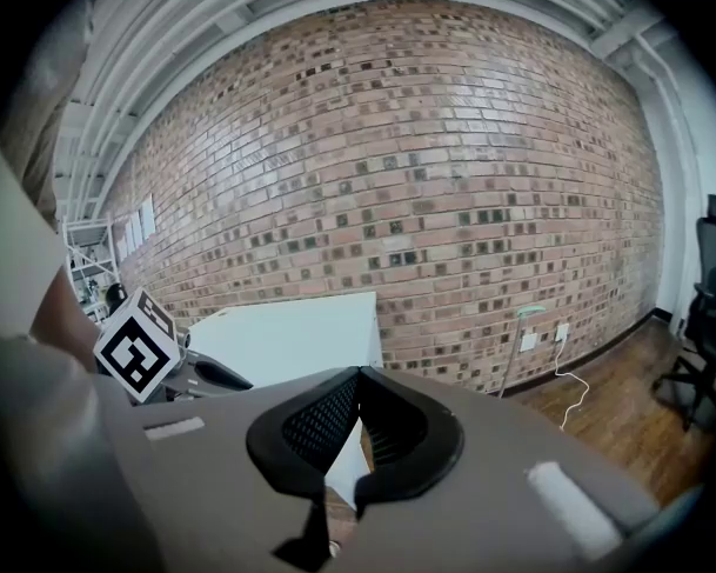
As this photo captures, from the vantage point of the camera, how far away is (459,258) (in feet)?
2.007

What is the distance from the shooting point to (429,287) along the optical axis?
65.9 centimetres

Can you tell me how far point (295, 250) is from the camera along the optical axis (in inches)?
27.37

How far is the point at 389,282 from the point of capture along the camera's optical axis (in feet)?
2.221

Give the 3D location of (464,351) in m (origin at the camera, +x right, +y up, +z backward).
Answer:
(0.486, -0.299, -0.714)

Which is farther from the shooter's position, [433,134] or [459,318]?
[459,318]

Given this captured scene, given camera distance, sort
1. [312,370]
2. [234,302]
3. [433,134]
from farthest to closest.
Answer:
[234,302]
[433,134]
[312,370]

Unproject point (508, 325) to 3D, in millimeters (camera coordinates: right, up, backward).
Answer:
(679, -182, -651)

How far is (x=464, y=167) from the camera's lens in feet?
1.687

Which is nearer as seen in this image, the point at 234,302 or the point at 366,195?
the point at 366,195

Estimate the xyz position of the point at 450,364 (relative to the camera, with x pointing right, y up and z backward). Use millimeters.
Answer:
(434, -368, -742)

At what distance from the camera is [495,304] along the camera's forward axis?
25.04 inches

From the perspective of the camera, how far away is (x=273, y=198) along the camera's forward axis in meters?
0.647

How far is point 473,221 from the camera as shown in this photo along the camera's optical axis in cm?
56.6

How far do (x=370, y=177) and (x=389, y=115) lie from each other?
0.864 ft

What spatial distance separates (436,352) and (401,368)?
181mm

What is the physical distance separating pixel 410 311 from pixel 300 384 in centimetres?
66.2

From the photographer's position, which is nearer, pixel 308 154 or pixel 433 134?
pixel 433 134

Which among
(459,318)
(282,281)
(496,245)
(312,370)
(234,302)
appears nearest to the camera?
(312,370)

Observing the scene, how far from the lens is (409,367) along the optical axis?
0.775 m

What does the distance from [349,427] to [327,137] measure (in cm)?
81.1

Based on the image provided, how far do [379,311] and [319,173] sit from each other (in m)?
0.593

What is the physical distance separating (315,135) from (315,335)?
2.378 feet
